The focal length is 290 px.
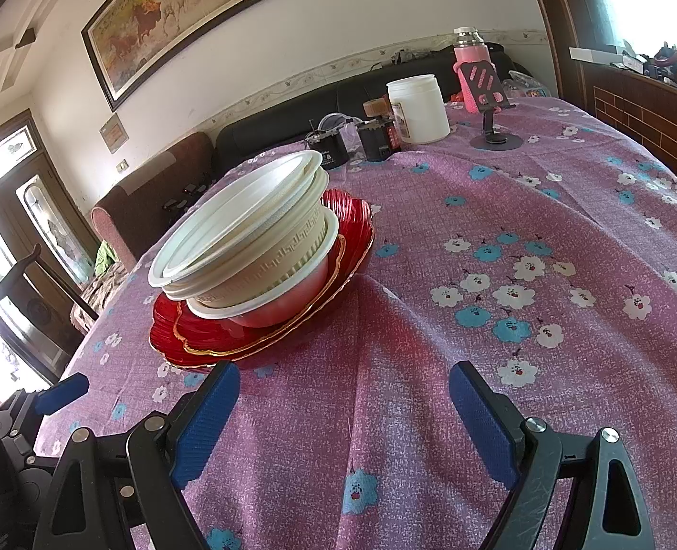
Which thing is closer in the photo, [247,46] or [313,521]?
[313,521]

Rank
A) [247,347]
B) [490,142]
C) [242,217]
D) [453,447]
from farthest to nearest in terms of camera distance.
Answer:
1. [490,142]
2. [247,347]
3. [242,217]
4. [453,447]

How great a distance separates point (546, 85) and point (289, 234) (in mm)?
1854

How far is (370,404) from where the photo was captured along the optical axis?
142mm

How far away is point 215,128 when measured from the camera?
1.737 meters

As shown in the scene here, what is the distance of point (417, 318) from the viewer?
17.2 cm

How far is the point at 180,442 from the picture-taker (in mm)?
63

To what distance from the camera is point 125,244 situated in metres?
1.166

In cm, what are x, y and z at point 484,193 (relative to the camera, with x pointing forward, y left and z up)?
(25.5, -14.3, 8.1)

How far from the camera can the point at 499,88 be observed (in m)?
0.309

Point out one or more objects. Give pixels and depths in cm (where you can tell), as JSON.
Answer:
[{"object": "framed horse painting", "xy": [194, 5]}, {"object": "brown armchair", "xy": [143, 206], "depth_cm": 123.3}, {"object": "dark sofa", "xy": [281, 114], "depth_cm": 148.3}, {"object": "glazed door", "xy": [28, 220]}, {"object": "white wall", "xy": [359, 14]}]

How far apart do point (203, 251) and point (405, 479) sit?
0.147m

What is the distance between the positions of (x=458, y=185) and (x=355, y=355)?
8.49 inches

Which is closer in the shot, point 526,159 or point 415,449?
point 415,449

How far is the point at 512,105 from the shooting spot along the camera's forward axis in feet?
1.503

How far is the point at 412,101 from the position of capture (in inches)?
15.06

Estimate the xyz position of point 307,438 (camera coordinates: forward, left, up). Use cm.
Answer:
(14.5, 1.8, -9.1)

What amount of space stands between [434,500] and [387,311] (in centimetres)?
11.6
